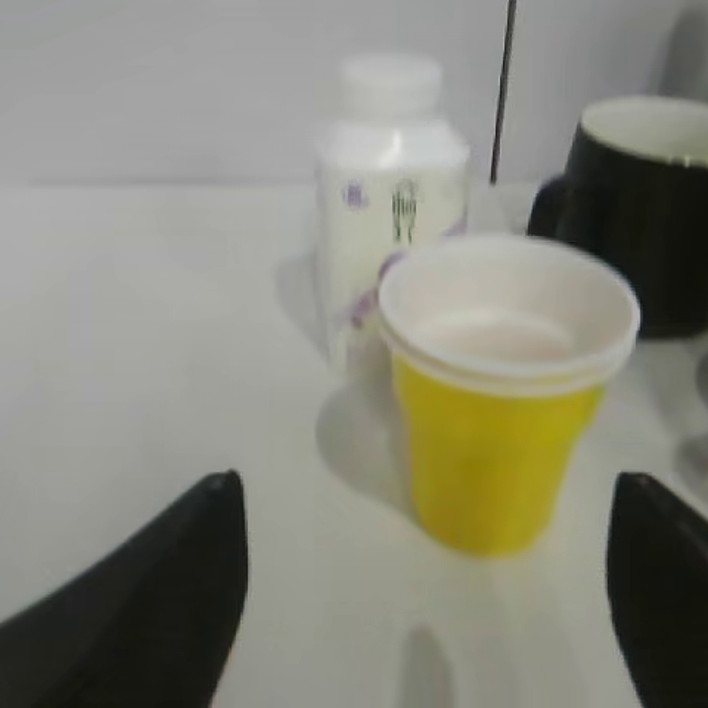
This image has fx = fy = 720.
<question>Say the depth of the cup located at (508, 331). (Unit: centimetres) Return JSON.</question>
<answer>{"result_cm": 23.2}</answer>
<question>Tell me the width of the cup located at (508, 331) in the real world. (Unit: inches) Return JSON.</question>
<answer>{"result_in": 2.5}</answer>
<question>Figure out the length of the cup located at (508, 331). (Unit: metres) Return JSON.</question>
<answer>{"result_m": 0.094}</answer>
